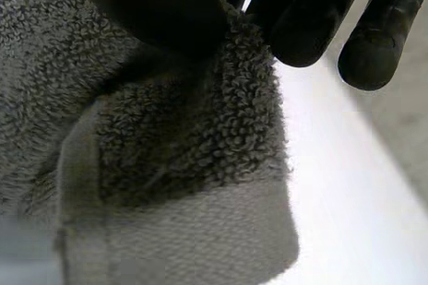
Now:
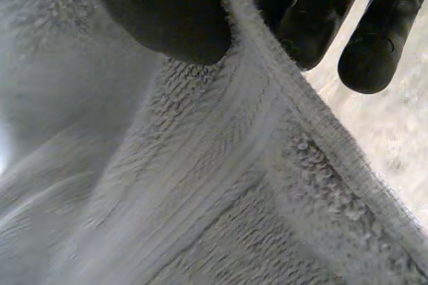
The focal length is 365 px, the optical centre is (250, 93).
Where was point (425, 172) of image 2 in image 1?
out of view
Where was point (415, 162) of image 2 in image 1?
out of view
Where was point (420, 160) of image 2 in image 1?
out of view
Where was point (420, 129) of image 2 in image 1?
out of view
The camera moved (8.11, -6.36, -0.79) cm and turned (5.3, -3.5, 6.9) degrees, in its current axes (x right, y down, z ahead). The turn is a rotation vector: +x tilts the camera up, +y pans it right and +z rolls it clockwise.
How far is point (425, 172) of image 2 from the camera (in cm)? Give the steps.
Same point in image 1: out of view, so can't triangulate
Depth by eye ≈ 64.1 cm
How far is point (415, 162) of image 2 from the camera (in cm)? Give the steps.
Same point in image 1: out of view, so can't triangulate
Depth by eye ≈ 65.1 cm
